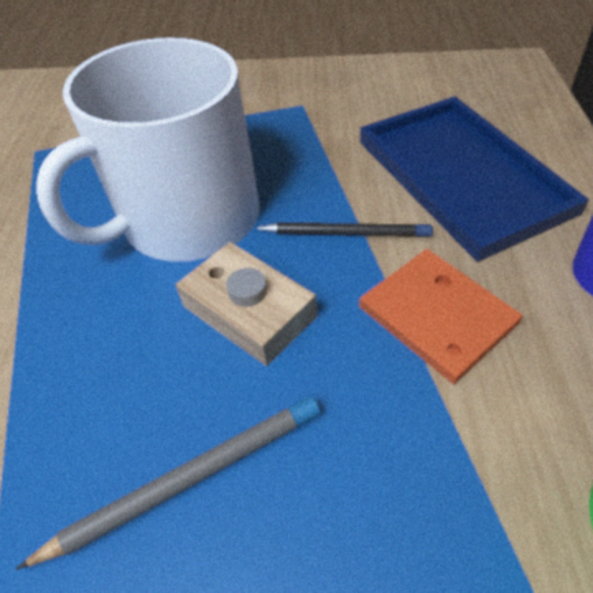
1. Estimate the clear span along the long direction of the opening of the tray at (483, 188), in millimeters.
132
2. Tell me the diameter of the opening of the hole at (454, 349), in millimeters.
7
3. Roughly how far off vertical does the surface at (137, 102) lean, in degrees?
0
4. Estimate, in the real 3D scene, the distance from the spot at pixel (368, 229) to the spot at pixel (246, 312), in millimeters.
100
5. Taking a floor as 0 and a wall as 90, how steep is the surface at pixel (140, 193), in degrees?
90
